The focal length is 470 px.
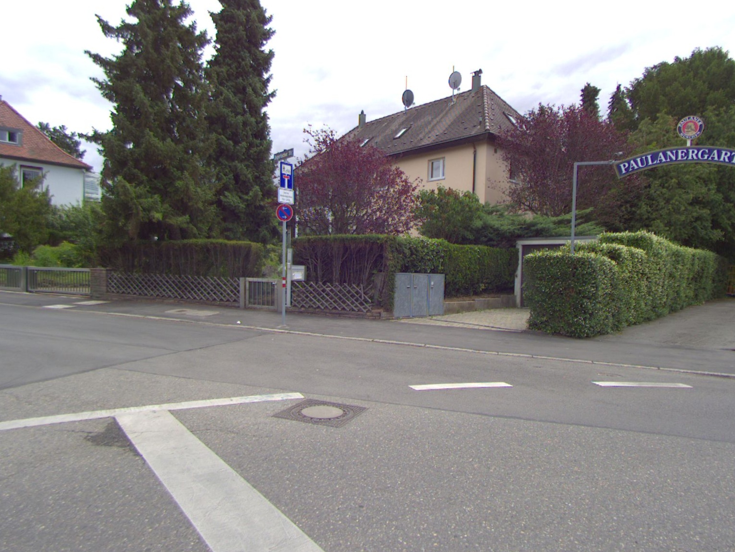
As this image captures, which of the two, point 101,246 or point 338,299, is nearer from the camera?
point 338,299

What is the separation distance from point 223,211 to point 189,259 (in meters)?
2.65

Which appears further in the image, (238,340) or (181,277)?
(181,277)

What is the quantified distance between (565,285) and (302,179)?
10.4 metres

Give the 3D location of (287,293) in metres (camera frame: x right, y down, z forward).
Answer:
(-2.41, 0.50, 14.06)

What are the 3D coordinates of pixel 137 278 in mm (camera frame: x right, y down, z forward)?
(-7886, 67, 16057)

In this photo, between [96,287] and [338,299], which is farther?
[96,287]

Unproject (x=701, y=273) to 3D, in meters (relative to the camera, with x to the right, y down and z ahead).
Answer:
(14.42, -0.09, 20.88)

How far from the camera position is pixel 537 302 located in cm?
1166

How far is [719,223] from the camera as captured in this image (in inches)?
880

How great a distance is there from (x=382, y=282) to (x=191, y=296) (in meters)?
6.45

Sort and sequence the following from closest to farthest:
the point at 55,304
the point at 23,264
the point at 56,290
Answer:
the point at 55,304 < the point at 56,290 < the point at 23,264

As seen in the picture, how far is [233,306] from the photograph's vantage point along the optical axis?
1433 cm

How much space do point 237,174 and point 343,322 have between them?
27.1 feet

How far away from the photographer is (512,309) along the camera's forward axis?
15.7m

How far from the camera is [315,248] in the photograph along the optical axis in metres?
14.2

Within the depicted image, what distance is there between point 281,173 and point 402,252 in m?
4.20

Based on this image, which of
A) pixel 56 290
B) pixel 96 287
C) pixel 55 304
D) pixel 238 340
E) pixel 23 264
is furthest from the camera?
pixel 23 264

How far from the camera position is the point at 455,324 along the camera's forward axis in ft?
39.9

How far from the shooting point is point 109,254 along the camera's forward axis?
17319mm

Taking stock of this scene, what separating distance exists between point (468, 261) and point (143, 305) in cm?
1038

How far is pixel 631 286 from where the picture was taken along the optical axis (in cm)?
1369

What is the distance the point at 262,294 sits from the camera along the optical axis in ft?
47.2
